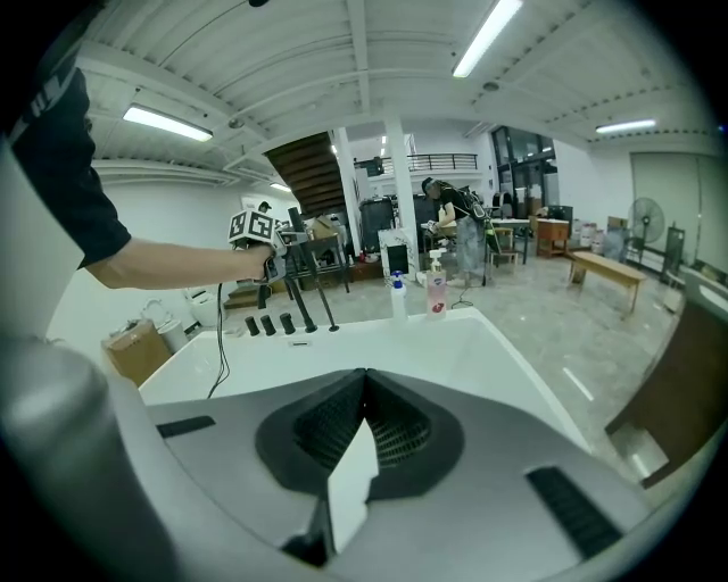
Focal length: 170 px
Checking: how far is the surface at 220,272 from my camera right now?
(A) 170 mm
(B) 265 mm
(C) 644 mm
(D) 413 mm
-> B
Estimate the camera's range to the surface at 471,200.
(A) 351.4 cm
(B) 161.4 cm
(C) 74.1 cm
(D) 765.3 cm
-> B
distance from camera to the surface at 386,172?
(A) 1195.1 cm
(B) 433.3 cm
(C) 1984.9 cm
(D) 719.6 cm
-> D
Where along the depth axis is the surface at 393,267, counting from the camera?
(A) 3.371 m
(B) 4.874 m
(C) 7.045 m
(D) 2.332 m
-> D
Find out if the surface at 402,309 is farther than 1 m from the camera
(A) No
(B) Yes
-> A
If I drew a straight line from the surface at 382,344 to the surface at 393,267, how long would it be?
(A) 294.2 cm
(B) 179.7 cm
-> B
